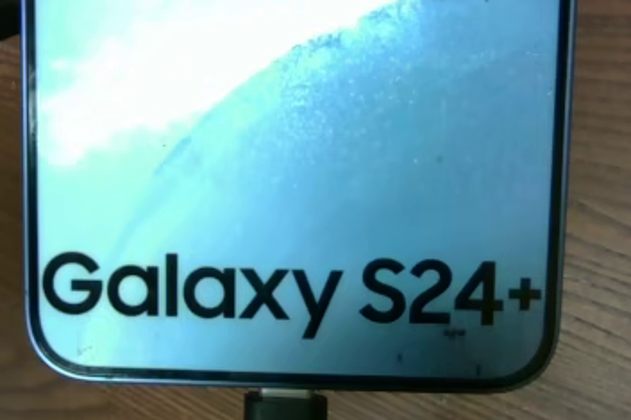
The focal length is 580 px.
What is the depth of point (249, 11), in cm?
7.2
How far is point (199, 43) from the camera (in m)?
0.073
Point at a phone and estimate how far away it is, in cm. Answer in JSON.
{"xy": [295, 117], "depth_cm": 7.3}
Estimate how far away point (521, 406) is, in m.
0.225
